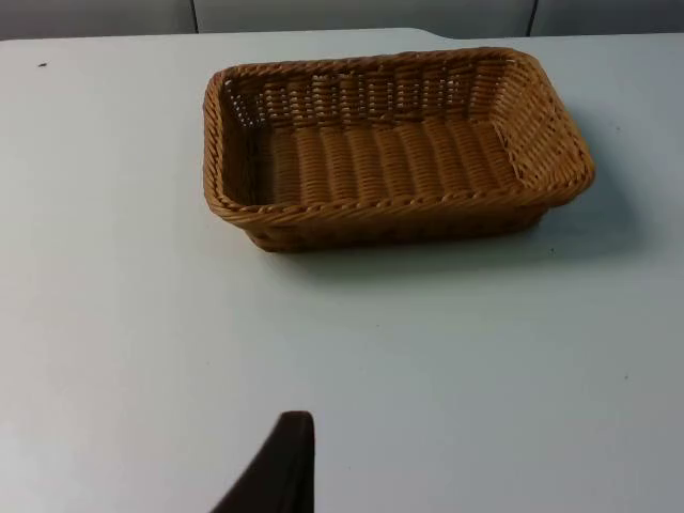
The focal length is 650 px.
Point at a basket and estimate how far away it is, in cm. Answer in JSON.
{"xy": [390, 149], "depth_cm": 60.4}
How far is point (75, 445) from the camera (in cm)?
42.0
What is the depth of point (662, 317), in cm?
49.4
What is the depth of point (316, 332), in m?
0.480
